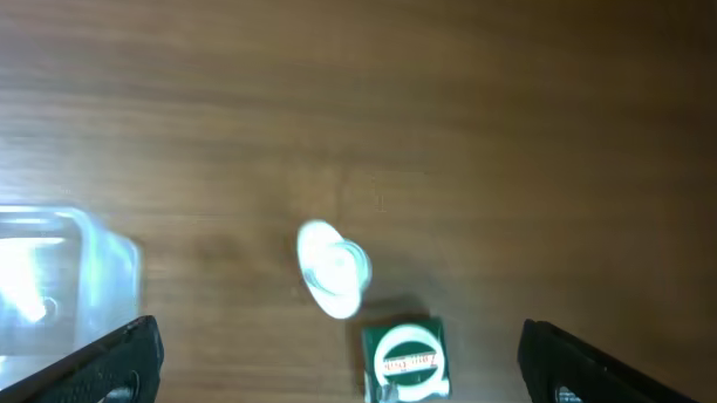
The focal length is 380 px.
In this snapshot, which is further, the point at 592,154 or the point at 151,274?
the point at 592,154

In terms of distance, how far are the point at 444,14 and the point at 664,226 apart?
1.065 ft

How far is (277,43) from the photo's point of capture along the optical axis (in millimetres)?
357

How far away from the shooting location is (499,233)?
1.198 ft

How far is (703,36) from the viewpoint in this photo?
0.469m

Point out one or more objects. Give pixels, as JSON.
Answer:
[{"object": "bottle", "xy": [329, 268]}]

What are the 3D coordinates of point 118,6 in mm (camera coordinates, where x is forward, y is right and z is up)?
(334, -217, 177)

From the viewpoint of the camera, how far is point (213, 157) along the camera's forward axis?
32.6 centimetres

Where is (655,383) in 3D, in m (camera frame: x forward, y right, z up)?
(0.064, 0.049, -0.030)

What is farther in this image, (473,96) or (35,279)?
(473,96)

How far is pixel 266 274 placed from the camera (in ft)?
1.041

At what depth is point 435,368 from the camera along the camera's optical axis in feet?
0.997

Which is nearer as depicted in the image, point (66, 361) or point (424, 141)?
point (66, 361)

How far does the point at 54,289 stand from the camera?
28.5cm

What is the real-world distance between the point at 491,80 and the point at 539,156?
3.67 inches

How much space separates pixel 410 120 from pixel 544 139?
14.6 centimetres

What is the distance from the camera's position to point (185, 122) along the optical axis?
1.073 feet

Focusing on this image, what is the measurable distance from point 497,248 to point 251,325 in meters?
0.232
